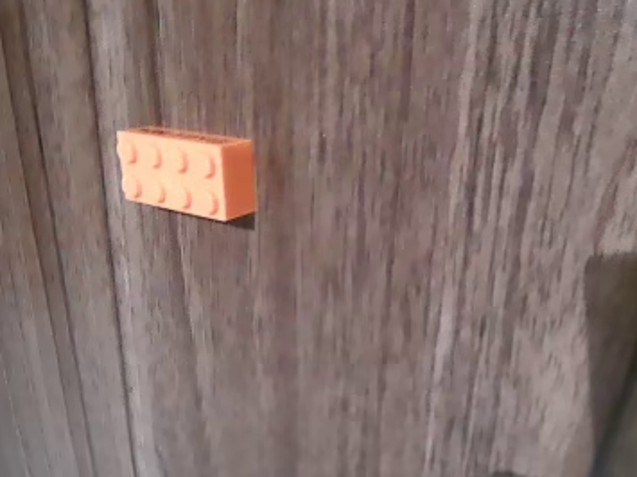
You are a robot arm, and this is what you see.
Operator: Does the brick at (185, 176) lie beyond 8 in of the camera?
Robot: No.
Operator: the depth at the point at (438, 321), in inches? Digits only.
Robot: 5.0
Operator: Can you tell how far the point at (388, 368) is from the camera, in inches? Digits only.
Robot: 5.4
Operator: For my depth test, please say which of the point at (393, 223) and the point at (244, 289) is the farther object.
Robot: point at (244, 289)
Operator: Let me know the depth of the point at (191, 4). Give it in inches. Digits only.
Robot: 5.9
Operator: Which is closer to the camera if you compare the point at (78, 298) and the point at (372, 465)?
Robot: point at (372, 465)
Operator: I want to know how far the point at (393, 223) is from the brick at (185, 176). Give it in inches. Digits only.
Robot: 2.0
Operator: Compute the norm of the vector from the point at (372, 465) to the point at (244, 289). Give it in inches. Digits only.
Robot: 2.2
